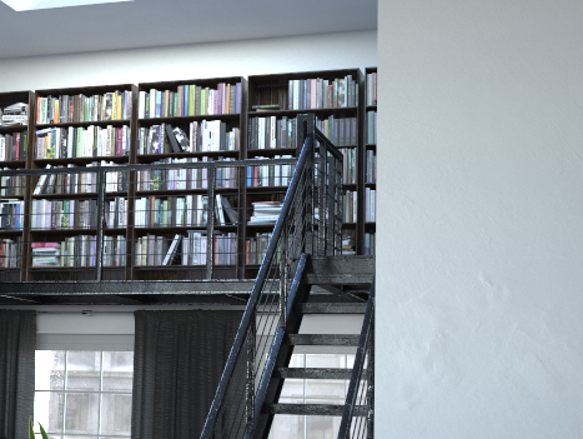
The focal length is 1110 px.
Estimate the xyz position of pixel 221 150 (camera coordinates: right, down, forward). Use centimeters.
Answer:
(-53, -52, 839)

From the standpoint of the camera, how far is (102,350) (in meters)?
8.82

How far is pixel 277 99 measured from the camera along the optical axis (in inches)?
340

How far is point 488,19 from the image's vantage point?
358 cm

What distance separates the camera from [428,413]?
3427 mm

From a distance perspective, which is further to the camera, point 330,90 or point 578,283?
point 330,90

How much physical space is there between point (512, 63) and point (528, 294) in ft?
2.39

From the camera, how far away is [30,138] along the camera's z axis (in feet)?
29.1

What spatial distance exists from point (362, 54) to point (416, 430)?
545 centimetres

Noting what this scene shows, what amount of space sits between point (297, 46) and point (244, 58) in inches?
17.3

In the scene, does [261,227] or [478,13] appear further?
[261,227]

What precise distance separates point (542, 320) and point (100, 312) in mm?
5755

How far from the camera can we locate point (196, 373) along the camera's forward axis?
8.36 m

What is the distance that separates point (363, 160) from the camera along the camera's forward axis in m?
8.10

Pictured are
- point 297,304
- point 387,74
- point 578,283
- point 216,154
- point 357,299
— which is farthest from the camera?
point 216,154

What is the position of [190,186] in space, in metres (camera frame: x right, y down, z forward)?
(-0.77, -0.25, 8.44)

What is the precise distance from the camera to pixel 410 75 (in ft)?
11.8

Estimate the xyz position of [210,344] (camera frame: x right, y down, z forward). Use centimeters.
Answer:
(-62, 95, 838)

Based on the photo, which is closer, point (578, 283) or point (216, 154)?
point (578, 283)

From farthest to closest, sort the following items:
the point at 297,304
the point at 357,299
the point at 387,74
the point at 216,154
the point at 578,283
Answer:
the point at 216,154 > the point at 357,299 > the point at 297,304 > the point at 387,74 > the point at 578,283

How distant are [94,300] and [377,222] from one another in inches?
217

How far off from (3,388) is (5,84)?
2564 mm

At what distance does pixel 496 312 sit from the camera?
3.42 metres
